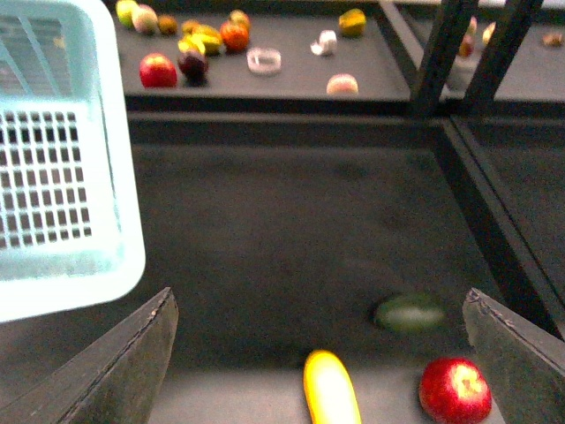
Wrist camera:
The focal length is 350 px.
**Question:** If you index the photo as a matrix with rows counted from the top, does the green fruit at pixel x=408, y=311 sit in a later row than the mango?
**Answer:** No.

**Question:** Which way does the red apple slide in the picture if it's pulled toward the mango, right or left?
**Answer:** Left.

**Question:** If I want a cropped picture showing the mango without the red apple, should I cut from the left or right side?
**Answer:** Right.

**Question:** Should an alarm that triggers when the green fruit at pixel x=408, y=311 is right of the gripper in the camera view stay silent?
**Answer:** No.

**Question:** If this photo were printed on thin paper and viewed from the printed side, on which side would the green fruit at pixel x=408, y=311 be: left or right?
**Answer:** Right.

